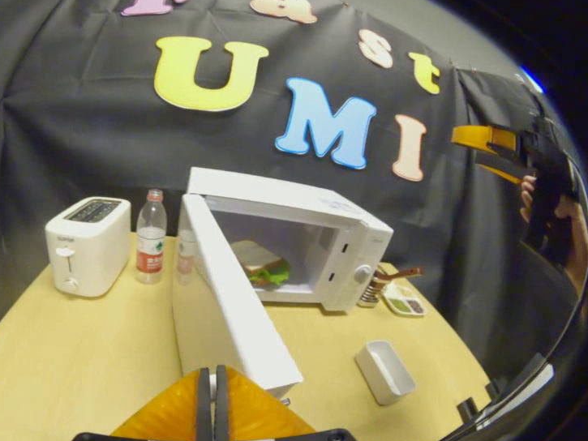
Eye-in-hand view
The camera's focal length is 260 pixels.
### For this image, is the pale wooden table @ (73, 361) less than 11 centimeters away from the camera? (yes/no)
no

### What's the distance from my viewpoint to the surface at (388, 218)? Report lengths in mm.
It's 1077 millimeters away.

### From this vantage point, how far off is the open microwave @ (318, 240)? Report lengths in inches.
Roughly 25.7 inches from the viewpoint.

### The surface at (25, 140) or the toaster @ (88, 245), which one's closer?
It's the toaster @ (88, 245).

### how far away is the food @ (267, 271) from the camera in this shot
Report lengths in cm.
It's 60.4 centimeters away.

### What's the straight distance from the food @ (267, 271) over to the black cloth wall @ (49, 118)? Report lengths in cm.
My estimate is 83.2 centimeters.

